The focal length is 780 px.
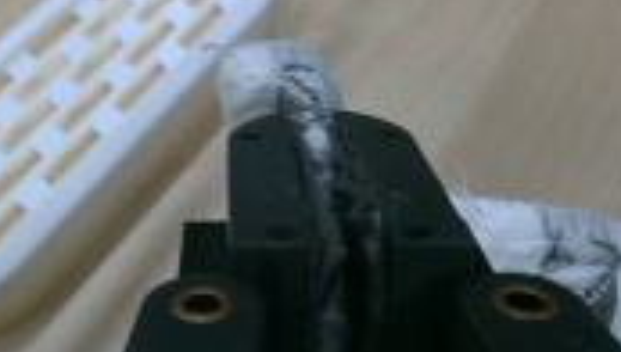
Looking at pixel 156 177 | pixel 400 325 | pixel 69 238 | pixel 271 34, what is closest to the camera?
pixel 400 325

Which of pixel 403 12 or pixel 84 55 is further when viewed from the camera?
pixel 403 12

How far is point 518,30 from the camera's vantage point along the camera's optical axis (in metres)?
0.281

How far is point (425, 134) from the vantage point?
0.830ft

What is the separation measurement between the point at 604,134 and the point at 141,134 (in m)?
0.150

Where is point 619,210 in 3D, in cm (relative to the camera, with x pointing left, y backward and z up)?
(-9.3, -24.5, -1.0)

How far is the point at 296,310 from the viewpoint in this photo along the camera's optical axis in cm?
7.7

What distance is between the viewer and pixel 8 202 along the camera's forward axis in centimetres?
20.9

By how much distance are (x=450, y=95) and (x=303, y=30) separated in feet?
0.181

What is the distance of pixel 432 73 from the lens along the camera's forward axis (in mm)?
266

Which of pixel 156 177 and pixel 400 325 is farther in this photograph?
pixel 156 177

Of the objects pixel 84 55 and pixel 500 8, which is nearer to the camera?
pixel 84 55

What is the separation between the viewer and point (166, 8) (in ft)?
0.833

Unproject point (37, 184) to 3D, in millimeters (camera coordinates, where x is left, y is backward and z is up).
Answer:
(76, -213, -3)

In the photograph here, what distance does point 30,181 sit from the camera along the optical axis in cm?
21.4

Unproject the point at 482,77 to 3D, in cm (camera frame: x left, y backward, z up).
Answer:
(-5.8, -26.8, 3.4)

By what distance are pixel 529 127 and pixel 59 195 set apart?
15.0 centimetres

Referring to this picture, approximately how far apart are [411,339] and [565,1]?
0.243m

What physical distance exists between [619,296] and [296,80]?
0.163ft

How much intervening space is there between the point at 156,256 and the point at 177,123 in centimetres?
3.9

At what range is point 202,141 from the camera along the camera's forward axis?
0.796ft

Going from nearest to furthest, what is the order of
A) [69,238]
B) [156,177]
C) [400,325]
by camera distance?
[400,325] → [69,238] → [156,177]

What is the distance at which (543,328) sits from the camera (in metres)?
0.067
